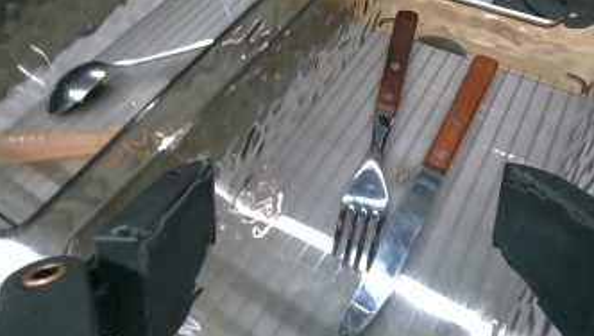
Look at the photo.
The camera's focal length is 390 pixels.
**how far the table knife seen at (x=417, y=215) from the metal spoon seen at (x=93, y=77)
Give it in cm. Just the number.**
23.2

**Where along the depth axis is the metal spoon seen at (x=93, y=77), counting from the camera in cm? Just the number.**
27.3

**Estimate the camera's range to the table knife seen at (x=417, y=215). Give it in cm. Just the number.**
20.5

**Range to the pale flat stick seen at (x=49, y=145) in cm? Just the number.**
24.0

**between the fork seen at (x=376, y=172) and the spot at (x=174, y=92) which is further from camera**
fork seen at (x=376, y=172)

